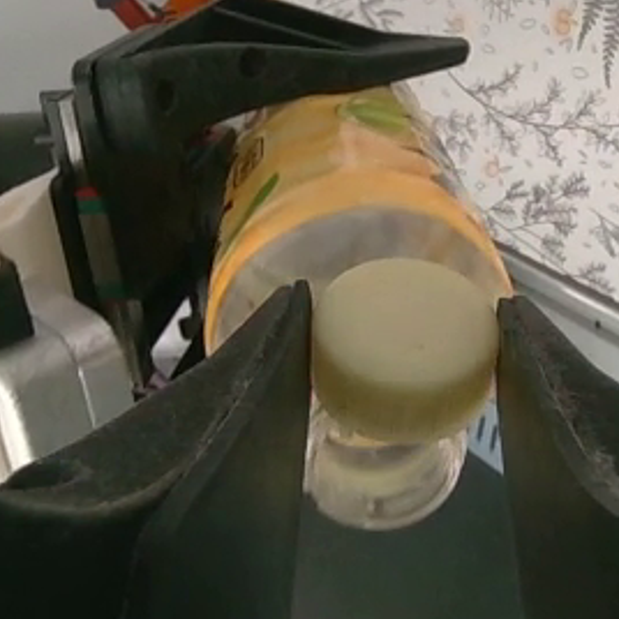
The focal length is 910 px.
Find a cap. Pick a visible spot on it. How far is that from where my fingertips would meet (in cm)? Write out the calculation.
Where the fingertips would meet: at (405, 310), depth ≈ 14.9 cm
Cap: at (405, 342), depth ≈ 14.1 cm
Forward = object depth - fingertip depth = 14.1 - 14.9 = -0.8 cm
Right of the fingertips ≈ 0.0 cm
Down from the fingertips ≈ 0.4 cm
Total distance = sqrt(forward^2 + right^2 + down^2) = sqrt((-0.8)^2 + 0.0^2 + 0.4^2) = 0.9 cm
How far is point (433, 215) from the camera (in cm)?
16.3
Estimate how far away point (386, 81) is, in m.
0.27
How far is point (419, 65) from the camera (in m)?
0.27
